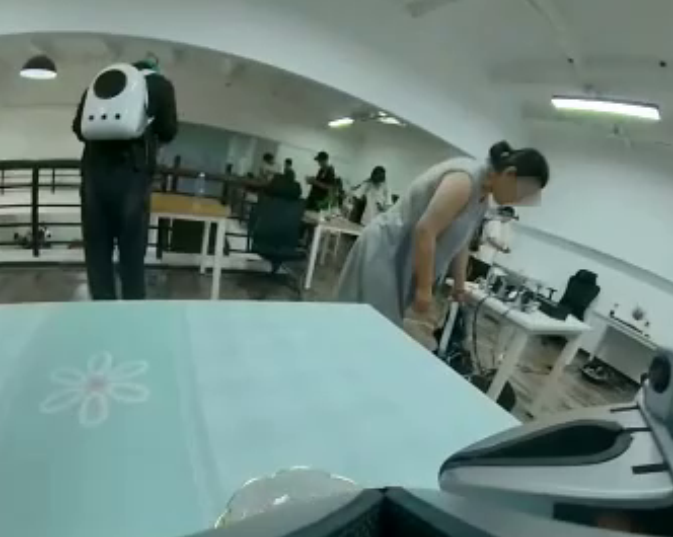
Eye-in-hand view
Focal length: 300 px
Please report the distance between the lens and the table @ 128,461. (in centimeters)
25.2
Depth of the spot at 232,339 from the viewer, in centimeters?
53.5
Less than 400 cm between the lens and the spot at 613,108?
yes
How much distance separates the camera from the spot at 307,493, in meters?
0.250
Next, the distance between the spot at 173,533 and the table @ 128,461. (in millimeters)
101
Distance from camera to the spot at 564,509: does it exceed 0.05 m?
yes
